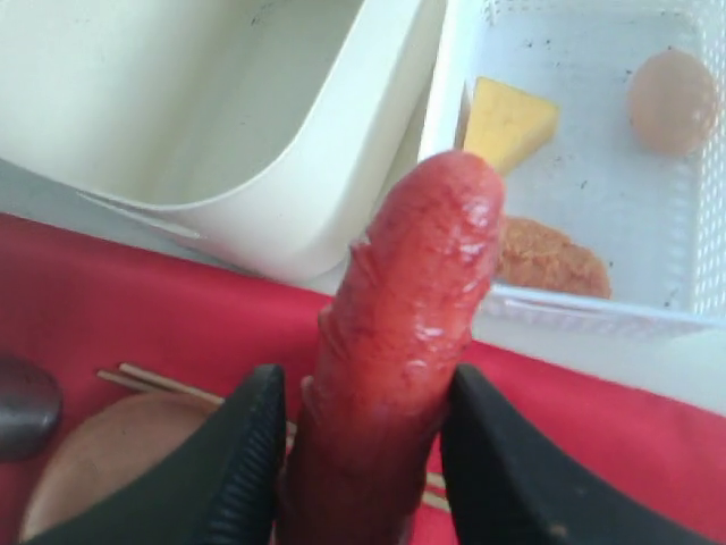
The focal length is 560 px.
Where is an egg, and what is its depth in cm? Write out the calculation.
Location: (674, 105)
Opposite edges: (661, 152), (686, 53)
Span in the image = √((686 - 661)² + (152 - 53)²) = 102 px
Actual span ≈ 5.3 cm
Depth = focal length · actual span / span in the image = 560 · 5.3 / 102 = 29.1 cm
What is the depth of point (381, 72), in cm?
26.9
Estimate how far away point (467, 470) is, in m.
0.098
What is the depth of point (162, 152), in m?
0.388
